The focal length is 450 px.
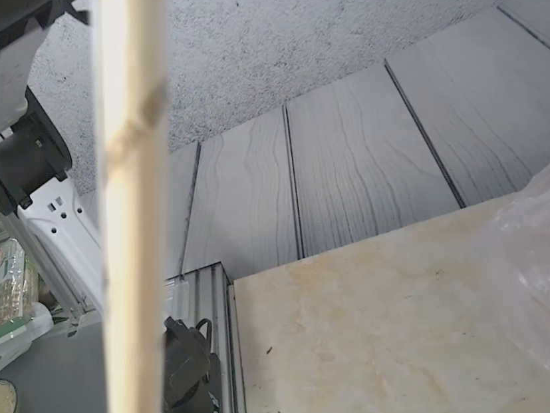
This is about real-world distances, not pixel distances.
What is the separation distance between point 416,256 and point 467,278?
0.225 ft

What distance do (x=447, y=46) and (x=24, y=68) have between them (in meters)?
0.537

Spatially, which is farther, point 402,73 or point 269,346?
point 402,73

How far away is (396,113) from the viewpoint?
703 mm

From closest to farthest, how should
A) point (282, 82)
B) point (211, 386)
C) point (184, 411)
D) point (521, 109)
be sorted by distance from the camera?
point (184, 411)
point (211, 386)
point (282, 82)
point (521, 109)

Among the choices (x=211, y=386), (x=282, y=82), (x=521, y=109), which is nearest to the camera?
(x=211, y=386)

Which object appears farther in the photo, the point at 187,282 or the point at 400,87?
the point at 187,282

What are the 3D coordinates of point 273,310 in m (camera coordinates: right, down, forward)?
(-0.005, 0.138, 0.651)

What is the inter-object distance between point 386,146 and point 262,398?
37.5cm

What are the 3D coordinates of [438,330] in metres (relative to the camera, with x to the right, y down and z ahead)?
(0.171, 0.132, 0.564)

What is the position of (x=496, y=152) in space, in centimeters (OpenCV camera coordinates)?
(28.1, -5.9, 75.0)

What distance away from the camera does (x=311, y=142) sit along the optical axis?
70.3 cm

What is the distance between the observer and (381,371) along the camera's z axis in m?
0.535

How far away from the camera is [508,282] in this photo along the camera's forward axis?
13.45 inches

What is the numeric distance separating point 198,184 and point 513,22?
0.412 m

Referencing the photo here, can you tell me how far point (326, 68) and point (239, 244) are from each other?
273mm

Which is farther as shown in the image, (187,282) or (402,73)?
(187,282)

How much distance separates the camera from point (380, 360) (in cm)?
54.7

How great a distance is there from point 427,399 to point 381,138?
0.344 metres

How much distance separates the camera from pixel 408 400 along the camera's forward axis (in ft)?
1.642

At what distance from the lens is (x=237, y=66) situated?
0.639 meters

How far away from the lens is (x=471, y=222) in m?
0.698

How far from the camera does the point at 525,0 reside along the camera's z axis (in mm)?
666
